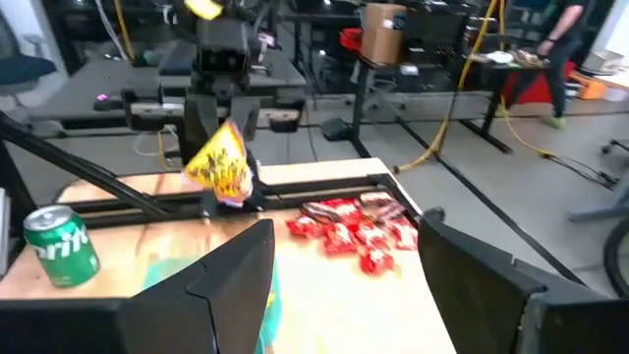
Prompt: Left/right offset of the yellow candy packet at pixel 217,168 with respect to the end effector? Round it. Reply in plain English.
Response: The sideways correction needed to align the end effector with the yellow candy packet at pixel 217,168 is 10 cm left.

Prompt: Suppose you drive the end effector forward by 7 cm. Would you still come up short of the yellow candy packet at pixel 217,168?
Response: yes

